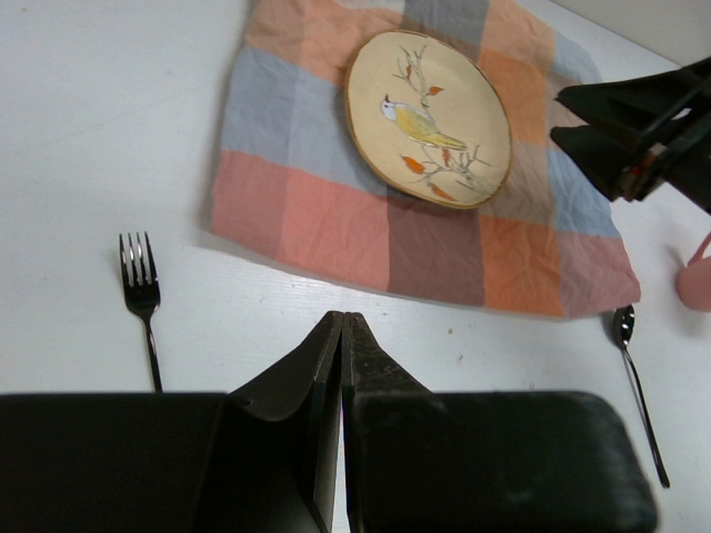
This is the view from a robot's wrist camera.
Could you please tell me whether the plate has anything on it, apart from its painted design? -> No, the plate is empty.
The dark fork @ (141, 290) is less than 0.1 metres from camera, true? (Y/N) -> N
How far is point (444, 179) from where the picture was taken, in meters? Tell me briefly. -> The estimated depth of point (444, 179) from the camera is 0.440 metres.
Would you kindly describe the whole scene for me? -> The view looks down on a white surface with a colourful checked cloth, on which sits a cream plate painted with a bird and branches. A dark fork lies to the left and a dark spoon to the right, with part of a pink mug at the right edge. Dark gripper fingers fill the bottom of the view, and another dark mechanical part reaches in from the upper right.
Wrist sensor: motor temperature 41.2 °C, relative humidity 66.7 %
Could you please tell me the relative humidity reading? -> 66.7 %
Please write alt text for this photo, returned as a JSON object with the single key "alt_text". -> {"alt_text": "A robot gripper over a white table set with a checked cloth, a decorated plate and some cutlery."}
